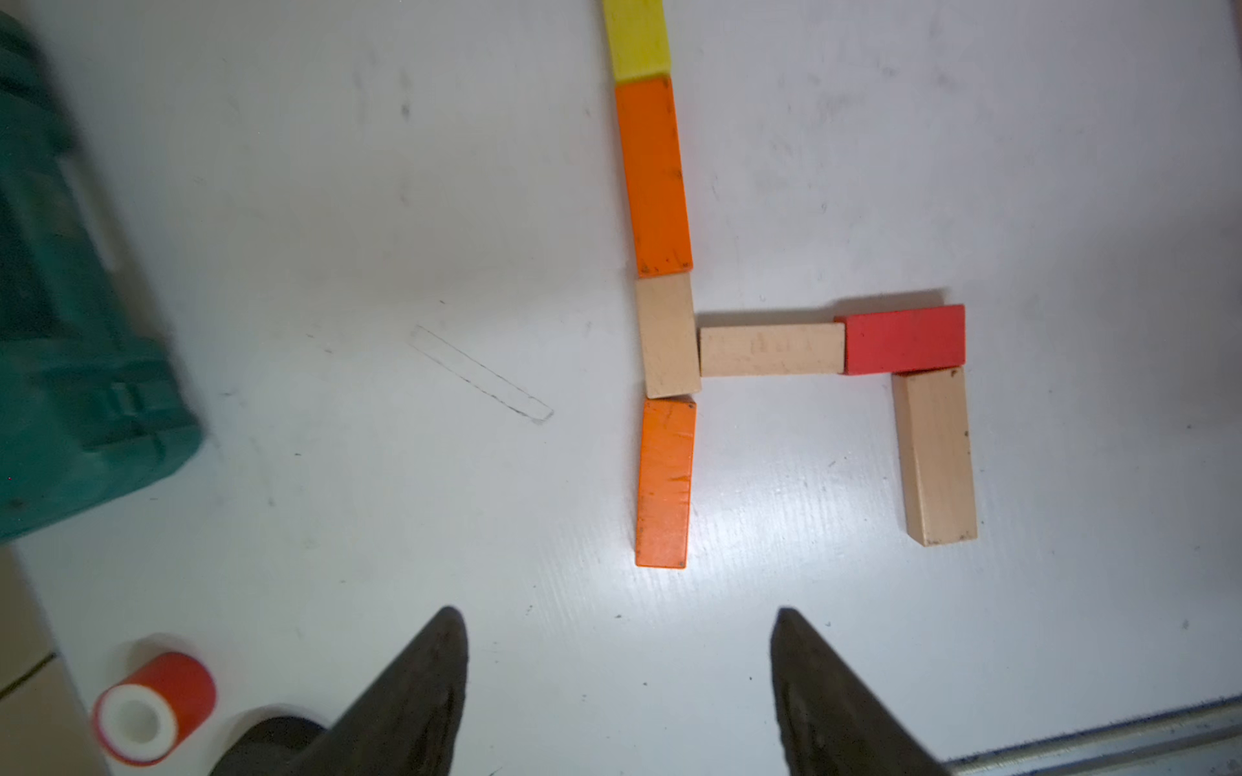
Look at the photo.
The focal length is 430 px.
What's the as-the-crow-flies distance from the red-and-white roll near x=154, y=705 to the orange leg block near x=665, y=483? ~31.5 centimeters
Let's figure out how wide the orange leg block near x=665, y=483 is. ~2.8 centimeters
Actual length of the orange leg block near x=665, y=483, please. ~8.9 centimeters
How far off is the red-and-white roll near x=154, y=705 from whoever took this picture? ~24.6 centimeters
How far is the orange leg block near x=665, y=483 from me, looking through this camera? ~23.5 centimeters
